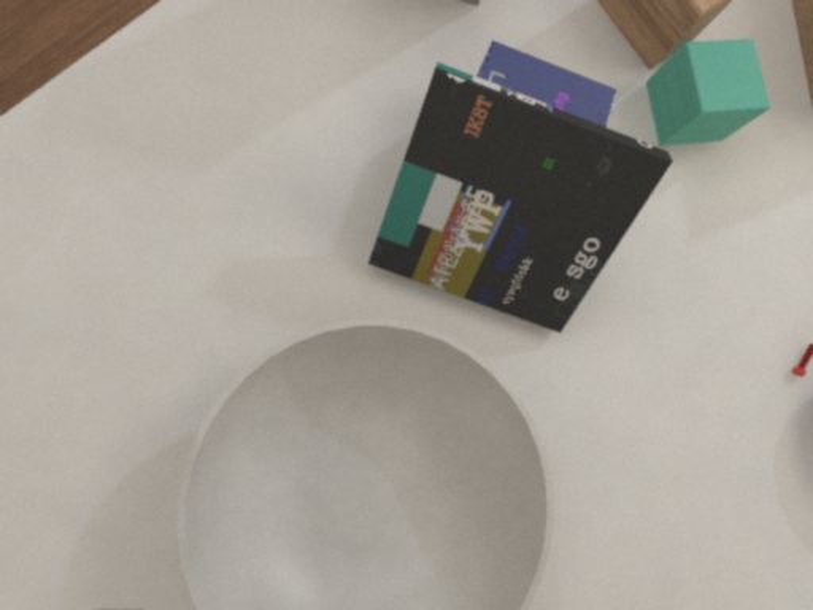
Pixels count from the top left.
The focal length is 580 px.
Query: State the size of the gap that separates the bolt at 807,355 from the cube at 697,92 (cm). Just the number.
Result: 13
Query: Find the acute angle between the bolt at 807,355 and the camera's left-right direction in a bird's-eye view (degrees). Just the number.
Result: 54
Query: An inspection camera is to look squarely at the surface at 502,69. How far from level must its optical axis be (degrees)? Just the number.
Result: 90
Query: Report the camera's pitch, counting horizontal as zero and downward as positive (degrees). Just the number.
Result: 78
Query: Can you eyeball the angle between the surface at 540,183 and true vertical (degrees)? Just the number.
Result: 42
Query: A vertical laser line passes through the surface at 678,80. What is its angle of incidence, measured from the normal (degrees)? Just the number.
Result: 90
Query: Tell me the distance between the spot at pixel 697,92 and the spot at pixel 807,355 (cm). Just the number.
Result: 16
